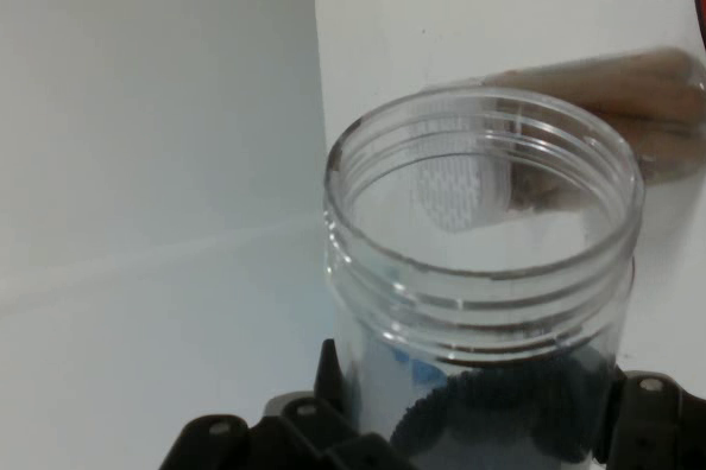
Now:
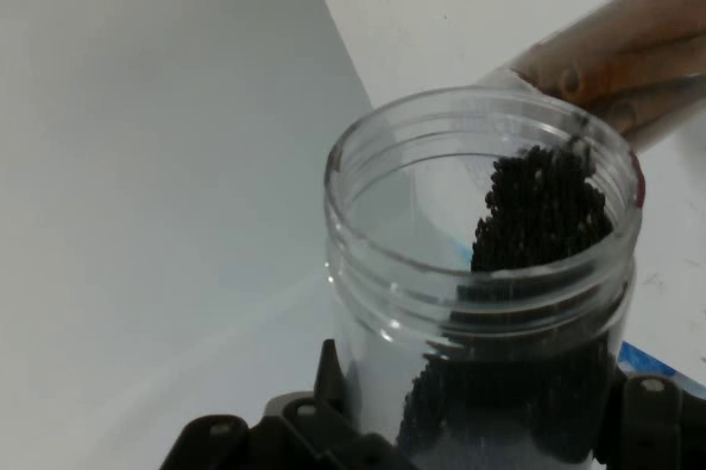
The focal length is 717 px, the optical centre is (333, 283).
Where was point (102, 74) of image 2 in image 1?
out of view
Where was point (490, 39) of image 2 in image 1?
[459, 66]
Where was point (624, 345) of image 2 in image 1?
hidden
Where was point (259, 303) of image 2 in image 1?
[140, 243]
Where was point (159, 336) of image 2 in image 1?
[23, 239]
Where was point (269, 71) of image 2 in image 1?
[234, 19]
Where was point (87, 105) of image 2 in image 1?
out of view
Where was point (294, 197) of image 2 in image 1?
[213, 152]
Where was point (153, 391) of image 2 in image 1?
out of view
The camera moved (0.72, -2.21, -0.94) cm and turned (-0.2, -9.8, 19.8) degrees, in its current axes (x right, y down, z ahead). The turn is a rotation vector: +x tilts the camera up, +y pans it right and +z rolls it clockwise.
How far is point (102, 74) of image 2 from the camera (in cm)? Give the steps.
In image 1: out of view, so can't triangulate
Depth by eye ≈ 73.1 cm
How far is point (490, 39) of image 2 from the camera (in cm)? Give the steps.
In image 1: (459, 66)
Lens distortion: small
With the camera's turn undone = (459, 66) rotated by (0.2, 9.8, -19.8) degrees = (502, 3)
Disparity in y = 3 − 39 = -36 px
Pixels from centre = 3 − 283 = -280 px
Depth = (focal length × move down − pixels from centre × move ahead) ÷ disparity = (717 × (-2.21) − (-280) × (-0.94)) ÷ (-36) = (-1584.57 − 263.2) ÷ (-36) = -1847.77 ÷ (-36) = 51.3 cm
